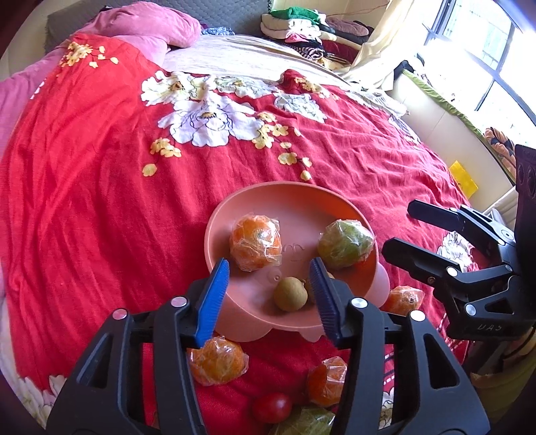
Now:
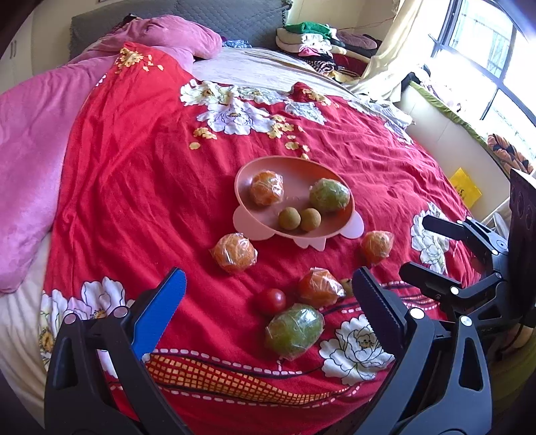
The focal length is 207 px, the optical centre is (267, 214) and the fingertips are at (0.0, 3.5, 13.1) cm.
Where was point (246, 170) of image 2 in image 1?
[222, 212]
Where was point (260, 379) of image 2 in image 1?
out of view
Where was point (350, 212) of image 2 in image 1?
[374, 267]
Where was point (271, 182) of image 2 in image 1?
[261, 238]
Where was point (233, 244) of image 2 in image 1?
[212, 360]
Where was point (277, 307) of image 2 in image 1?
[280, 416]
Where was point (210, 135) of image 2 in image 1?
[171, 150]
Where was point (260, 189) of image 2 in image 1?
[245, 253]
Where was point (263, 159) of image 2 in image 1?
[248, 190]
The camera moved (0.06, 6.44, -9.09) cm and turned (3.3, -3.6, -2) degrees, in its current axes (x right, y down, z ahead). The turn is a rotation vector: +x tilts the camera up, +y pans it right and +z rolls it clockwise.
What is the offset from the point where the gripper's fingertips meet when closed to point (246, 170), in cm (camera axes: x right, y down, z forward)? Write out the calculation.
Same point in image 1: (222, 212)
Lens distortion: small
Without the rotation = (222, 212) rotated by (-3.3, 3.6, 2) degrees = (235, 223)
Parallax in y = 223 - 170 = 53 px
Pixels from centre = 223 - 214 = 9 px
Depth = (focal length * move down - pixels from centre * move ahead) / parallax = (207 * 6.44 - 9 * (-9.09)) / 53 = (1333.08 - (-81.81)) / 53 = 1414.89 / 53 = 26.7 cm
Right of the camera ≈ -2.8 cm
Down from the camera ≈ -5.8 cm
From the fingertips = (right, down, depth) - fingertips = (-2.8, -5.8, 26.7) - (0.0, 3.5, 13.1) = (-2.8, -9.3, 13.6) cm
If I closed now, would that point be between the fingertips? no
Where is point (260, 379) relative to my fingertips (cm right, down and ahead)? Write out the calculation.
Same point in image 1: out of view, so can't triangulate
Depth ≈ 13.1 cm
Right of the camera ≈ -0.6 cm
Down from the camera ≈ 13.7 cm
From the fingertips = (right, down, depth) - fingertips = (-0.6, 13.7, 13.1) - (0.0, 3.5, 13.1) = (-0.6, 10.2, 0.0) cm
If I closed now, would that point be between the fingertips? no
